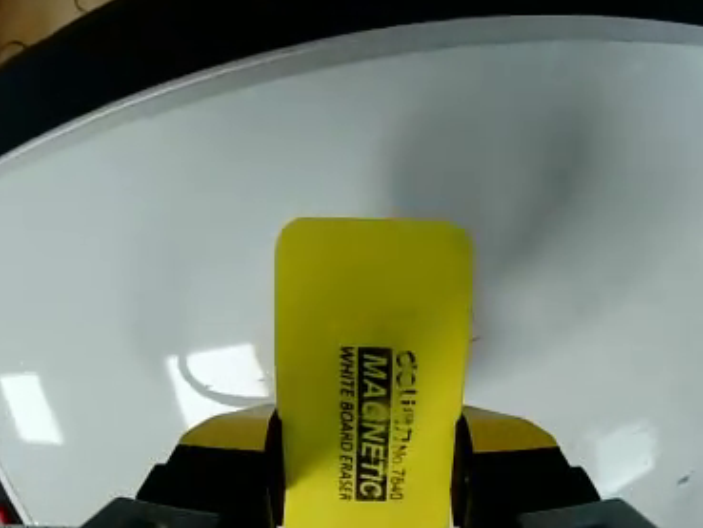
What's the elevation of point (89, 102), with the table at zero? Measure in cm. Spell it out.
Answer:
Zero centimetres
